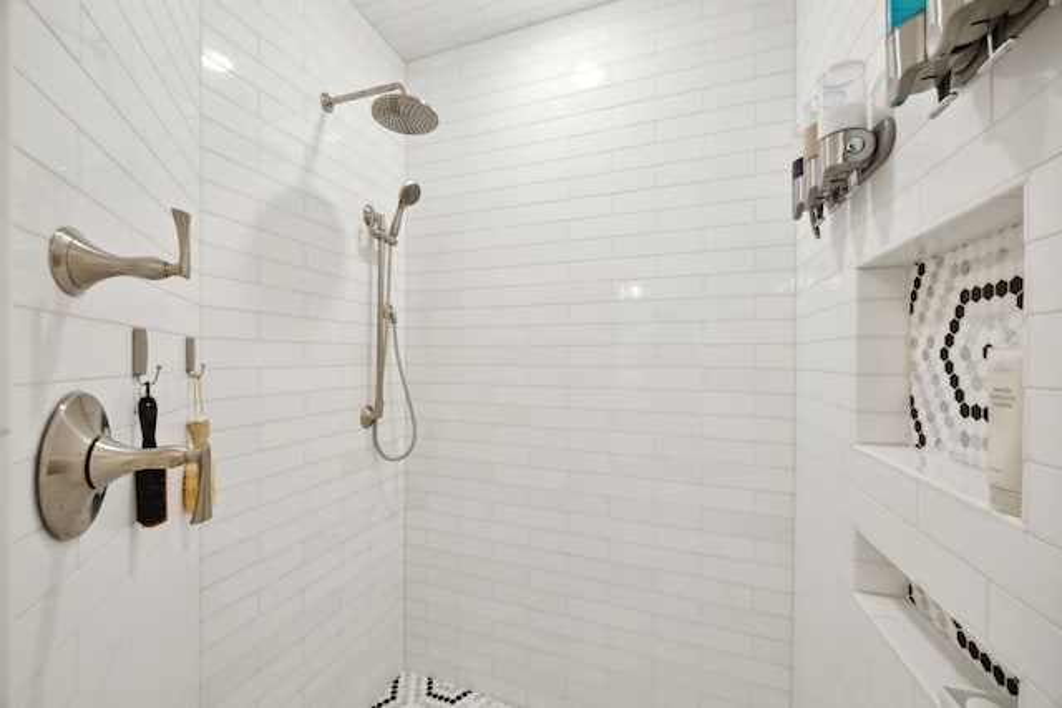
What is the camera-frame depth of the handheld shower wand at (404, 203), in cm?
182.2
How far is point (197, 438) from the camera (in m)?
1.114
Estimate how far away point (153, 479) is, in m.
0.846
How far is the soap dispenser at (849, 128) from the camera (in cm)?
94.2
